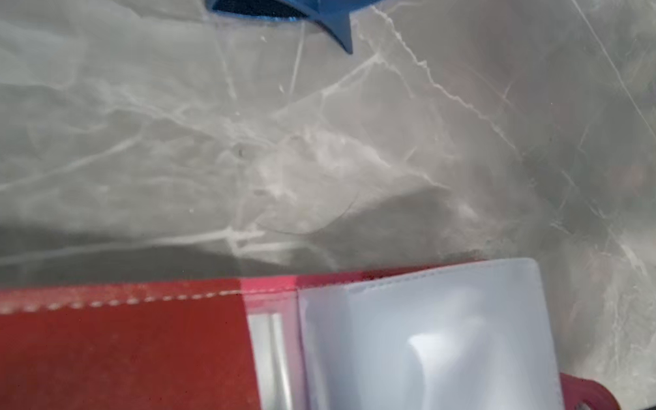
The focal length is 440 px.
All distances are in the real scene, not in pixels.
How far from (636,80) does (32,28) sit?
0.981 ft

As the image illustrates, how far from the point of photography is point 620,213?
8.60 inches

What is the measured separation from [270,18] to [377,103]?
0.124 feet

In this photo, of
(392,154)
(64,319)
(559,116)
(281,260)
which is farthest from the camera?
(559,116)

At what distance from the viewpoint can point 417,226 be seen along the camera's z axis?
0.142 meters

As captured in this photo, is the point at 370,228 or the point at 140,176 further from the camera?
the point at 370,228

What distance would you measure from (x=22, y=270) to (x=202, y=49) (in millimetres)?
61

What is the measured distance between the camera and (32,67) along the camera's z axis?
0.103 meters

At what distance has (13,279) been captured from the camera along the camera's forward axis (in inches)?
3.64

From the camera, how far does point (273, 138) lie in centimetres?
12.5

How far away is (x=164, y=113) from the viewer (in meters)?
0.113

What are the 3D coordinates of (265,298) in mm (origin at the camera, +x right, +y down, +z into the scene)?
(-15, 22, 112)

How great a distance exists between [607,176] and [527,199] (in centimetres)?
7.9

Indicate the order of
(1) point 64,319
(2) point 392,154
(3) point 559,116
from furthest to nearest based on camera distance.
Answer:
(3) point 559,116 > (2) point 392,154 > (1) point 64,319

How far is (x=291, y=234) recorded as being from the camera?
121 millimetres

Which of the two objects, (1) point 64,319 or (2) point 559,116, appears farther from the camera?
(2) point 559,116

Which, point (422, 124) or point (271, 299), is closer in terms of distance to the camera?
point (271, 299)

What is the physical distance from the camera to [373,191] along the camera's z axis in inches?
5.40

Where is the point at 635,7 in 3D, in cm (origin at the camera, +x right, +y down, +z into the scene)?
(20.6, -12.4, 27.8)

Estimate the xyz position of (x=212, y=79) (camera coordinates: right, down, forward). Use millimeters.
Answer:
(-27, -28, 121)

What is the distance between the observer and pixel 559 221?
18.6 cm

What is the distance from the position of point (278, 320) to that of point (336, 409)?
2.5 cm
